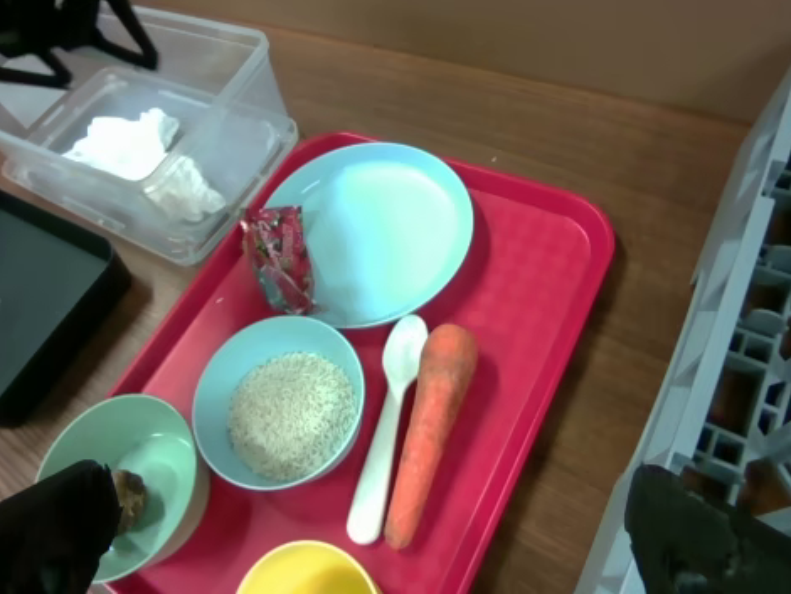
Q: How deep is the carrot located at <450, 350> relative to the fingertips, in the gripper's pointing direction? Answer in inches. Tell me briefly.
A: 9.4 inches more.
Q: How far left/right must the TCP travel to sit in line with the pale blue-white bowl located at <278, 335>? Answer in inches. Tell me briefly.
A: Something like 2.6 inches to the left.
Q: How far are the tips of the gripper jaws from the plate located at <382, 197>? Answer in inches. Tell me briefly.
A: 15.9 inches.
Q: lateral offset of the red tray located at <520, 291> from the gripper fingers? Answer in inches. Tell me briefly.
A: About 4.4 inches to the right.
